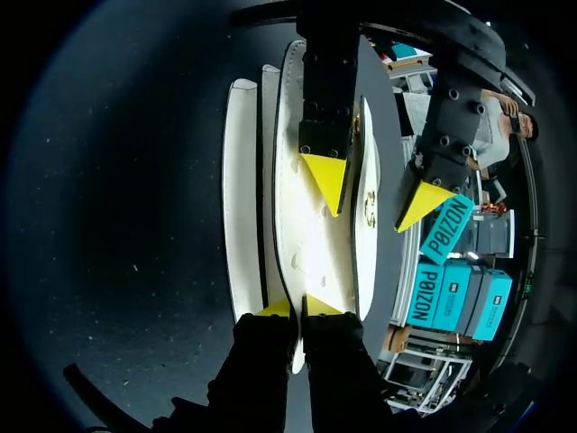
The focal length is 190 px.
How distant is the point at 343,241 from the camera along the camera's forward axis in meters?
0.134

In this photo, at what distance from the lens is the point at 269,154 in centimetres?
13.1

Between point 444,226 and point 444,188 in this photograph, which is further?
point 444,226

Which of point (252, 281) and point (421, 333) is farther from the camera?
point (421, 333)

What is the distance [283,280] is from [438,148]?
9.7 cm

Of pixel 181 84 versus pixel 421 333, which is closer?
pixel 181 84

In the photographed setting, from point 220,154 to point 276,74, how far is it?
100mm

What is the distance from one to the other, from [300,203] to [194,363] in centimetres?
13.2

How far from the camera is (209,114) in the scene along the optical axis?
99 millimetres

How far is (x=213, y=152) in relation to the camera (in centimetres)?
10.5

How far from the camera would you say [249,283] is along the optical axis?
0.127m

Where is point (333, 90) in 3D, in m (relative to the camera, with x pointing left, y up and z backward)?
(-0.014, 0.055, -0.064)

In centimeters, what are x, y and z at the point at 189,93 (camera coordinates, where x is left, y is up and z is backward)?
(7.0, 8.3, -8.6)

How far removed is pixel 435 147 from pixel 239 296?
144 millimetres

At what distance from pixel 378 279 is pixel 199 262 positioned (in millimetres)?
316

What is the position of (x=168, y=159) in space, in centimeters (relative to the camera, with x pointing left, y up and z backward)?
(7.3, 3.6, -8.4)

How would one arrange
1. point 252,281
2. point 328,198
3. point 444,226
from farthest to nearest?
point 444,226
point 252,281
point 328,198

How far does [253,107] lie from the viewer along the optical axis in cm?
12.1

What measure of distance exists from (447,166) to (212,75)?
0.154 meters

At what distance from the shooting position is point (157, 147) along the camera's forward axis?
78 mm

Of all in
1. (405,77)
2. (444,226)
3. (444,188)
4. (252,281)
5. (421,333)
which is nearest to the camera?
(444,188)

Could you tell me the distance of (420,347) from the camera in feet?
6.010

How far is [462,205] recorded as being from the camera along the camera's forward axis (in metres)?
0.643
